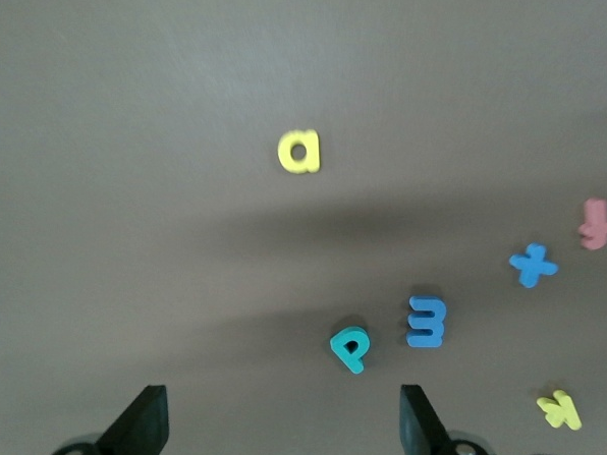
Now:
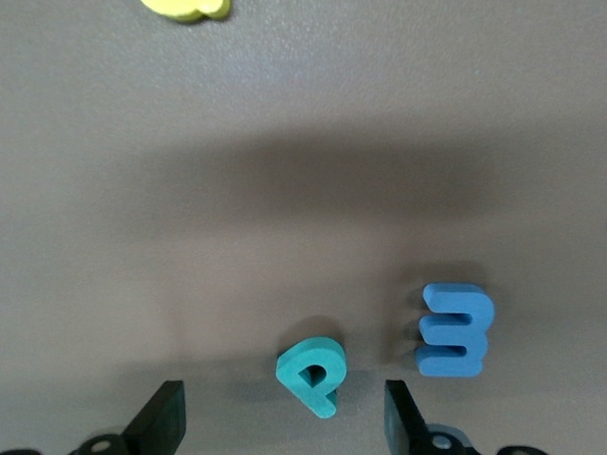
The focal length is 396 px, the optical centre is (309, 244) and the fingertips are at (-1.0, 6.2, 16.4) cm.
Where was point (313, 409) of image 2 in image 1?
[350, 368]
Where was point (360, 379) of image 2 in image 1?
[377, 349]
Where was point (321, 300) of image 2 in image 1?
[355, 305]
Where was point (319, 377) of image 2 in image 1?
[354, 347]
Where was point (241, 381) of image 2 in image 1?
[310, 351]
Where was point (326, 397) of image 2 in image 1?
[358, 360]
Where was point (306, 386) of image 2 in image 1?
[347, 353]
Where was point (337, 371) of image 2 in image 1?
[364, 344]
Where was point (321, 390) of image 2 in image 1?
[355, 356]
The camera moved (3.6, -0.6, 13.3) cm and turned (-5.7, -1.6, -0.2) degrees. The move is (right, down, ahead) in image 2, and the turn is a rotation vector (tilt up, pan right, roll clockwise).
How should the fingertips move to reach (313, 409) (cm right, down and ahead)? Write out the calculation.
Same point in image 1: (350, 368)
Lens distortion: small
With the camera's turn undone = (350, 368) rotated by (5.7, 1.6, 0.2) degrees = (360, 326)
Disparity in y = 326 − 409 = -83 px
Pixels from centre = 326 − 244 = 82 px
Depth = (focal length × move down − pixels from centre × move ahead) / disparity = (396 × (-0.6) − 82 × 13.3) / (-83) = (-237.6 − 1090.6) / (-83) = -1328.2 / (-83) = 16.0 cm
Right of the camera = (x − centre x) × depth / focal length = (313 − 309) × 16.0 / 396 = 0.2 cm
Down from the camera = (y − centre y) × depth / focal length = (409 − 244) × 16.0 / 396 = 6.7 cm
From the fingertips = (right, down, depth) − fingertips = (0.2, 6.7, 16.0) − (-1.0, 6.2, 16.4) = (1.2, 0.5, -0.4) cm
Between the fingers? yes
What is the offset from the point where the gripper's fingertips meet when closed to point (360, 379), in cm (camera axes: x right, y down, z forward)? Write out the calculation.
Same point in image 1: (377, 349)
Lens distortion: small
With the camera's turn undone = (377, 349) rotated by (5.7, 1.6, 0.2) degrees = (387, 308)
Disparity in y = 308 − 379 = -71 px
Pixels from centre = 308 − 244 = 64 px
Depth = (focal length × move down − pixels from centre × move ahead) / disparity = (396 × (-0.6) − 64 × 13.3) / (-71) = (-237.6 − 851.2) / (-71) = -1088.8 / (-71) = 15.3 cm
Right of the camera = (x − centre x) × depth / focal length = (360 − 309) × 15.3 / 396 = 2.0 cm
Down from the camera = (y − centre y) × depth / focal length = (379 − 244) × 15.3 / 396 = 5.2 cm
From the fingertips = (right, down, depth) − fingertips = (2.0, 5.2, 15.3) − (-1.0, 6.2, 16.4) = (3.0, -1.0, -1.1) cm
Between the fingers? maybe
